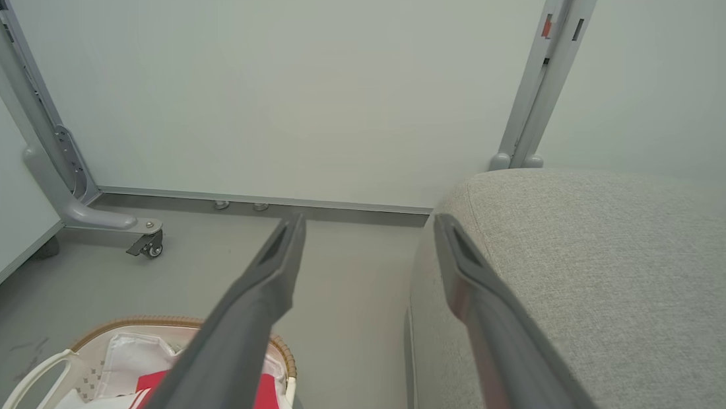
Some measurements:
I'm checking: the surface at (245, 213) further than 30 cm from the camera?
yes
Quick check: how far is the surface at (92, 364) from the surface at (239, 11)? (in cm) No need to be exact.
The actual distance between the surface at (92, 364) and the surface at (239, 11) is close to 58 cm.
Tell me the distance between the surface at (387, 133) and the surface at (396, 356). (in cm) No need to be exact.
The estimated distance from the surface at (396, 356) to the surface at (387, 133) is 42 cm.
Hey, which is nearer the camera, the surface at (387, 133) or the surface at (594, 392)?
For the surface at (387, 133) versus the surface at (594, 392), closer to the camera is the surface at (594, 392).
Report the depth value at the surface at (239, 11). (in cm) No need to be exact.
From where the picture was taken, the surface at (239, 11) is about 55 cm away.
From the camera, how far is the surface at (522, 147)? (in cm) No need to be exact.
Measured from the camera, the surface at (522, 147) is 68 cm away.
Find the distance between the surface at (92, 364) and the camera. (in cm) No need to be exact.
The surface at (92, 364) appears at a camera distance of 41 cm.
